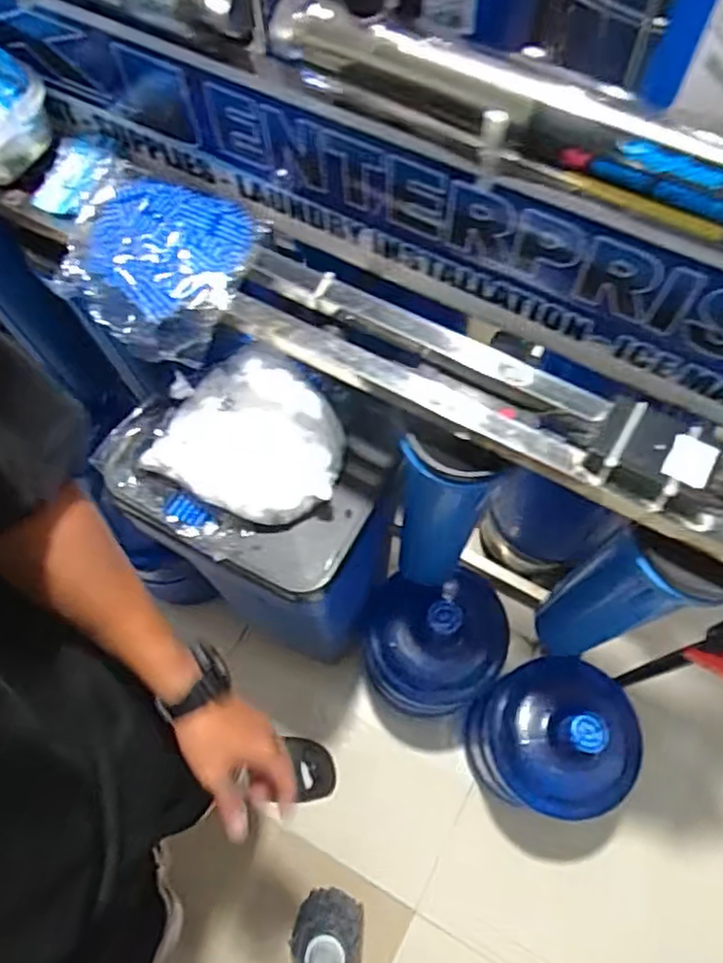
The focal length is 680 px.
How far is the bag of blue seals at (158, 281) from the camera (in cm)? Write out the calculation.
Edge pixels: (221, 199), (135, 356)
Actual size ≈ 17.8 cm
Size in pixels = √((221 - 135)² + (356 - 199)²) = 179 px
Distance = focal length · actual size / size in pixels = 680 · 17.8 / 179 = 67.6 cm
